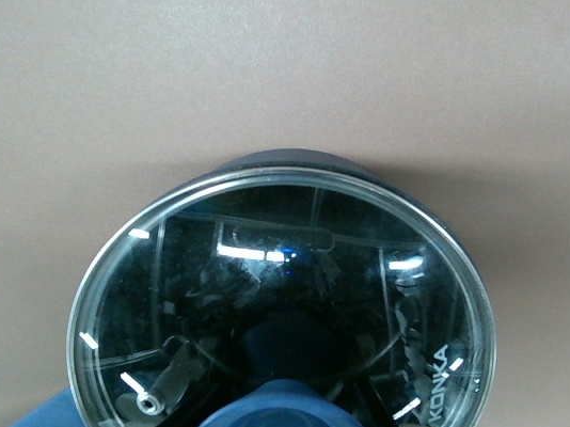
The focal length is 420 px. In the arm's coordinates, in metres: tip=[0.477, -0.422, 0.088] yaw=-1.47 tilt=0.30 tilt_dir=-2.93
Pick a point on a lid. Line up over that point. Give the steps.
Lid: at (290, 301)
Going straight down, the gripper lands at: (288, 399)
Error right in the picture ≈ 0.002 m
Error up in the picture ≈ 0.024 m
Picture right, in the arm's axes = (cos(yaw), sin(yaw)) = (cos(-1.47), sin(-1.47)) = (0.101, -0.995)
Picture up, in the arm's axes = (-sin(yaw), cos(yaw)) = (0.995, 0.101)
Move = error right × picture right + error up × picture up = 0.002 × (0.101, -0.995) + 0.024 × (0.995, 0.101) = (0.024, 0.000) m
Goal = tip + move = (0.477, -0.422) + (0.024, 0.000) = (0.501, -0.422) m
Distance to move = √(0.024² + 0.000²) = 0.024 m
Lined up before the move (within 0.02 m)? 0.024 ≥ 0.02, so no
